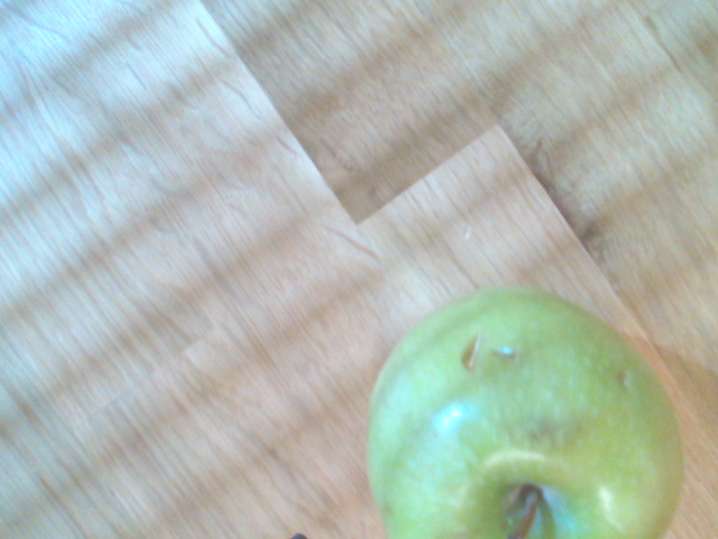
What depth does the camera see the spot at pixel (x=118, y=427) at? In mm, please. Approx. 202 mm
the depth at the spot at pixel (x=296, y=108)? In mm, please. Approx. 198 mm
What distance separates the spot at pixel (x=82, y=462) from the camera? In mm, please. Approx. 203 mm
